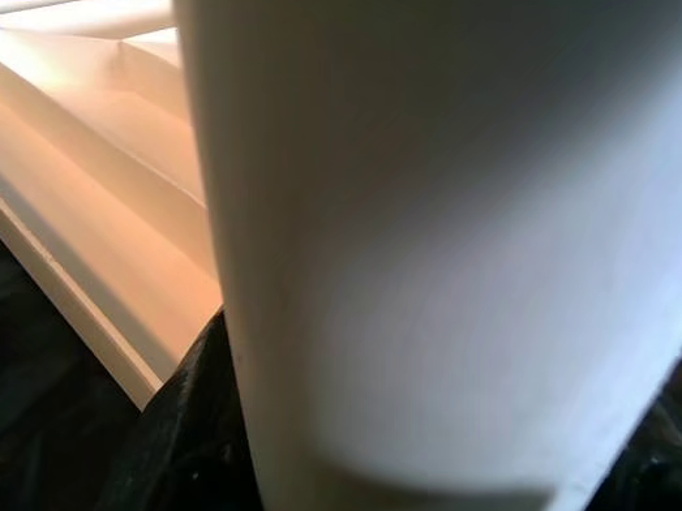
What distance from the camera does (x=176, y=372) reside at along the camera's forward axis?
71 millimetres

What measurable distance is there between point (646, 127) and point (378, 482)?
44mm

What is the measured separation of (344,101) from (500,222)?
0.02 m

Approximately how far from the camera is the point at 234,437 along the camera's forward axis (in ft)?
0.20

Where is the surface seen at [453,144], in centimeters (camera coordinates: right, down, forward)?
(0.9, -0.9, 4.4)

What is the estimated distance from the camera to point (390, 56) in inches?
1.60

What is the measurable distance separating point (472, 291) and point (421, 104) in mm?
19

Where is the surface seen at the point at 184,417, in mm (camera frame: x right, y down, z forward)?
(-18, 19, 61)

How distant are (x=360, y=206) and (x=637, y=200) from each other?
26mm

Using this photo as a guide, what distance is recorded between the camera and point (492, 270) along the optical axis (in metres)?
0.05

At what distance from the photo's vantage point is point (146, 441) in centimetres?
6.1

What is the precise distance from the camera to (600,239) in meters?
0.05

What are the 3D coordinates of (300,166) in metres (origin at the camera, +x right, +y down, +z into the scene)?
(-0.004, -0.008, 0.046)

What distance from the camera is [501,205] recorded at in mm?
47

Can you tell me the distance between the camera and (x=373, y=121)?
4.3cm

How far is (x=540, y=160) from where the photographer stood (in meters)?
0.04
